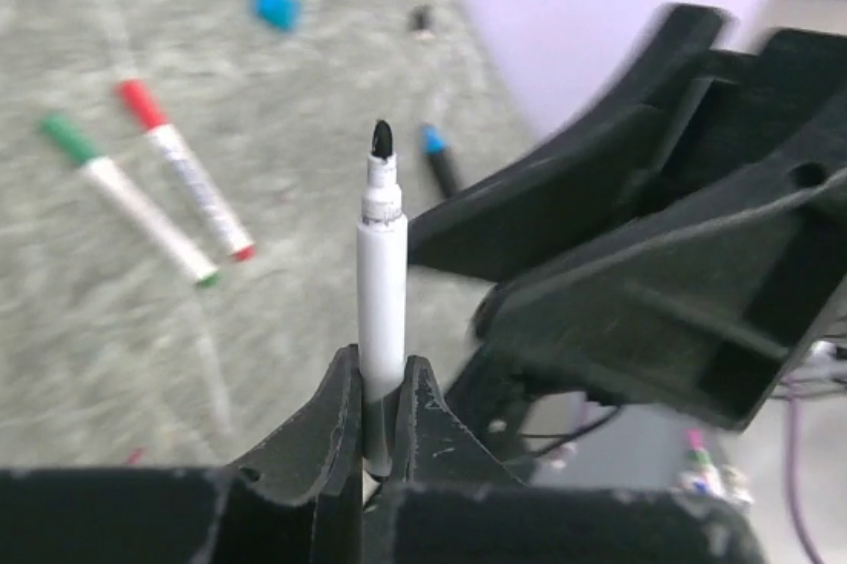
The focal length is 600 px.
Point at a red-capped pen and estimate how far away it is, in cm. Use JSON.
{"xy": [185, 169], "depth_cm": 36.1}
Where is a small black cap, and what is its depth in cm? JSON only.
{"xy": [418, 20], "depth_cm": 58.4}
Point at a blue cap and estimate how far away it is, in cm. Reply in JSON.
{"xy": [275, 5], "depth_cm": 43.8}
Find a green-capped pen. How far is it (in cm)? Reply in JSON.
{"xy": [126, 200], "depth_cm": 33.2}
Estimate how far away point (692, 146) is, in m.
0.172
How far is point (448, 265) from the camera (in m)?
0.166
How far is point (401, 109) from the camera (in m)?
0.537
